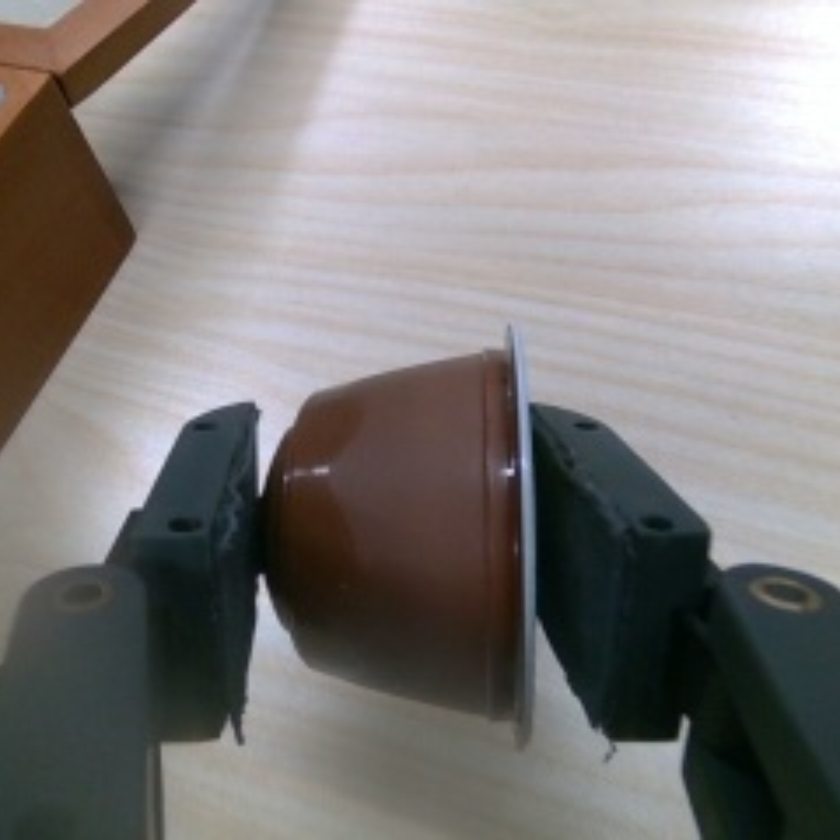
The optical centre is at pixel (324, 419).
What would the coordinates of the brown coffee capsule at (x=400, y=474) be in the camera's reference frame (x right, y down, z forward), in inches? (0.3, 0.3, 3.5)
